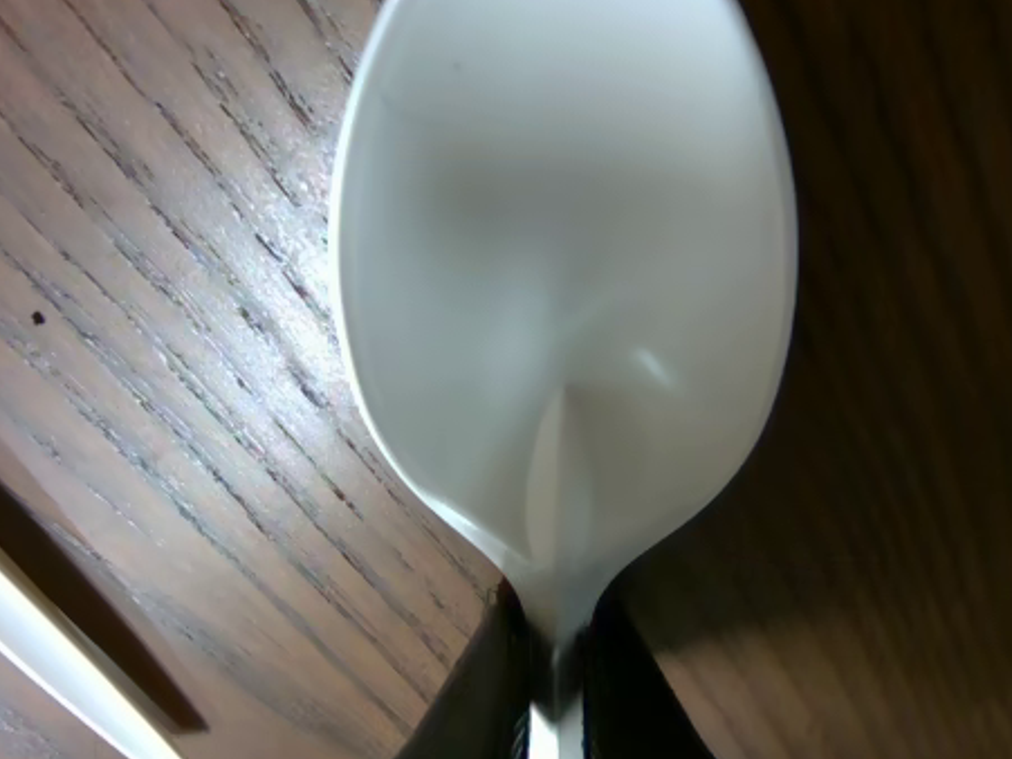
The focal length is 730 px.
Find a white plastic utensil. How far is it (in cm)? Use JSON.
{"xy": [566, 214], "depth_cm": 6.1}
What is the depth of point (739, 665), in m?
0.099
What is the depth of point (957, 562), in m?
0.086
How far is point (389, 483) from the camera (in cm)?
8.5
